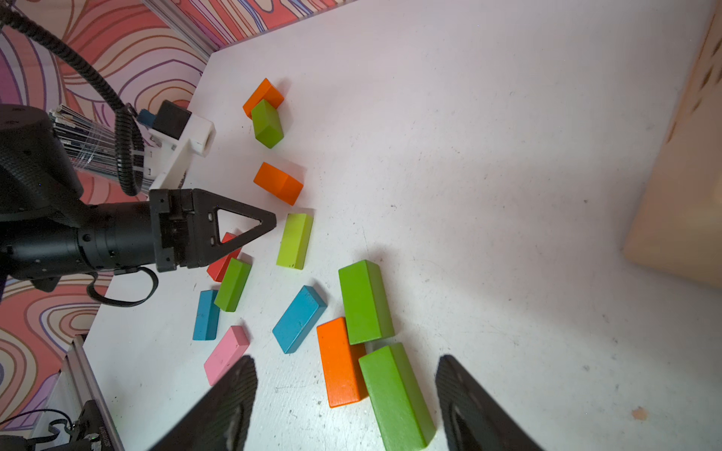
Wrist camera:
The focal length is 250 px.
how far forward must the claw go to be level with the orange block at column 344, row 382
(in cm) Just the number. 6.4
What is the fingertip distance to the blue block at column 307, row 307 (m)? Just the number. 0.170
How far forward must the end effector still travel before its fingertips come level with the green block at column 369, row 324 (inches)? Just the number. 3.3
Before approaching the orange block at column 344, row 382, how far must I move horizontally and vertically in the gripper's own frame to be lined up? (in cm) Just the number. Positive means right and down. [-0.4, 10.6]
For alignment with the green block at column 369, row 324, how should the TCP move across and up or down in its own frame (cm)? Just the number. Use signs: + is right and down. [1.5, 6.9]
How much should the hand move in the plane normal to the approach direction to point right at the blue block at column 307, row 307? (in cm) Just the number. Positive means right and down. [-4.4, 9.7]
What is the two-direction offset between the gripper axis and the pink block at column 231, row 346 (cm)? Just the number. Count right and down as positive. [-13.8, 16.2]
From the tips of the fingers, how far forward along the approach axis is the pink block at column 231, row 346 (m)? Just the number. 0.141
